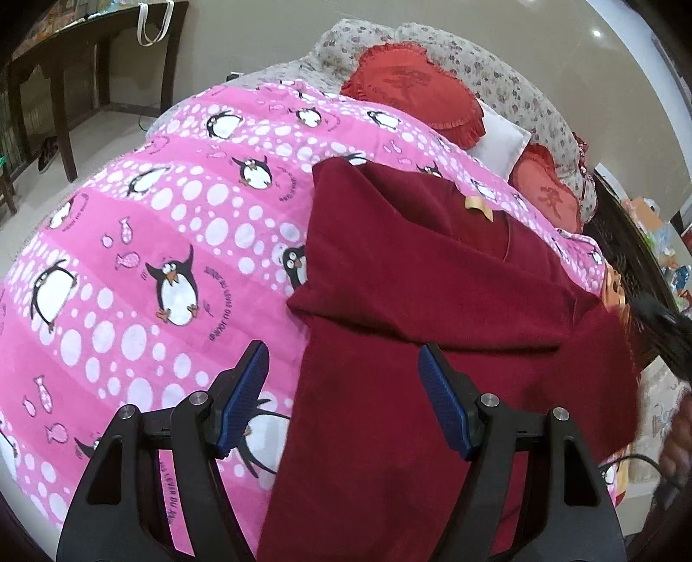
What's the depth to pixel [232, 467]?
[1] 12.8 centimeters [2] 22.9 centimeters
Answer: 1
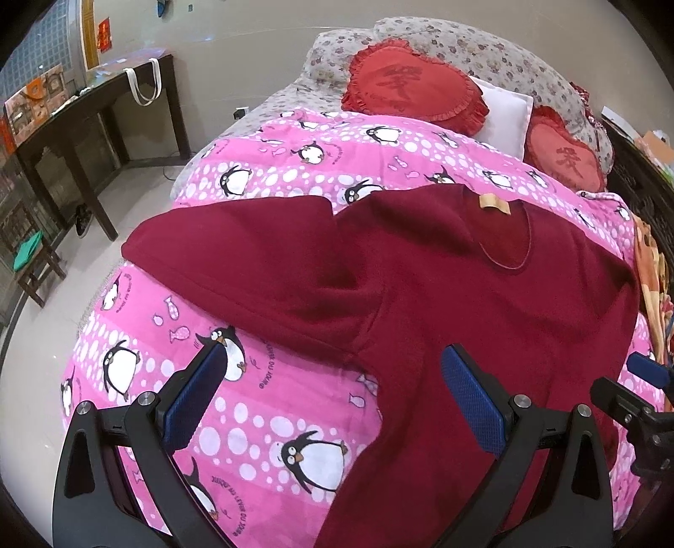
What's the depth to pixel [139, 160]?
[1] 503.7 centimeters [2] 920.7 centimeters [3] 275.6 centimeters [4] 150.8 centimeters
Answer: 4
